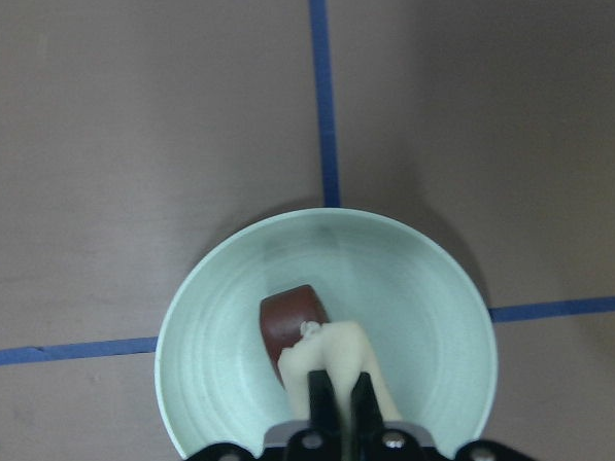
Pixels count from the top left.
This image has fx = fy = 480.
Seen from the camera, the cream bun at pixel 331,355 lies at a depth of 16.0 centimeters.
Relative to the camera, the spot at 578,431 sits at a depth of 31.4 centimeters.
In this image, the depth of the spot at 515,437 is roughly 31.4 centimeters.
Looking through the camera, the spot at 362,319 is about 29.5 centimeters away.
The spot at 544,82 has a depth from the camera of 27.8 centimeters.
Measured from the camera, the spot at 344,247 is 28.5 centimeters away.
Looking through the camera, the spot at 436,79 is about 27.7 centimeters away.
Measured from the camera, the spot at 319,245 is 28.5 centimeters away.
